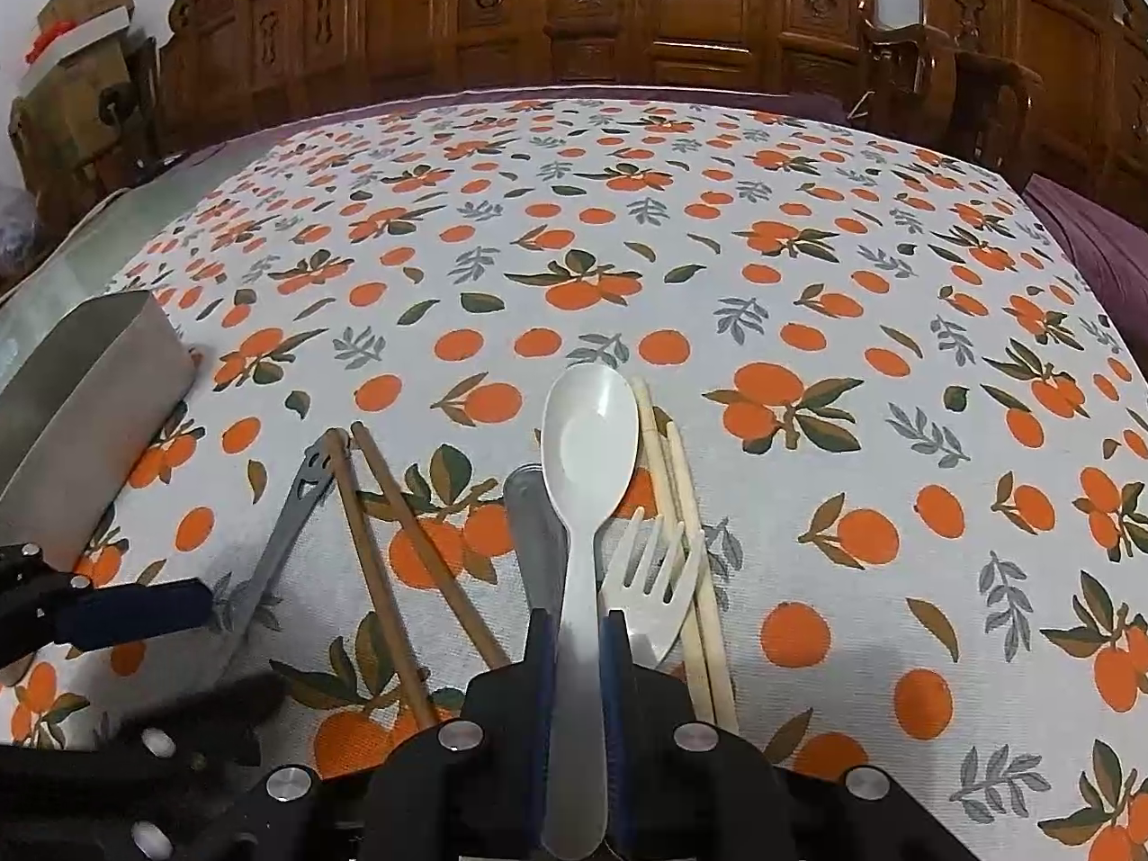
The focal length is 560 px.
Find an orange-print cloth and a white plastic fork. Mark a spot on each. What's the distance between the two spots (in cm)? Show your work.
Orange-print cloth: pixel (966, 574), depth ≈ 14.9 cm
White plastic fork: pixel (651, 606), depth ≈ 15.4 cm
Gap across the image ≈ 10.8 cm
Depth gap = 15.4 − 14.9 = 0.5 cm
Straight-line distance = √(gap across the image² + depth gap²) = √(10.8² + 0.5²) = 10.8 cm
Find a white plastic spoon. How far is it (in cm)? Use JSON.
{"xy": [591, 416], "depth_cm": 19.1}
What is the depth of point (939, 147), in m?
0.44
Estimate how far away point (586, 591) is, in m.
0.15
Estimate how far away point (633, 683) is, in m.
0.10
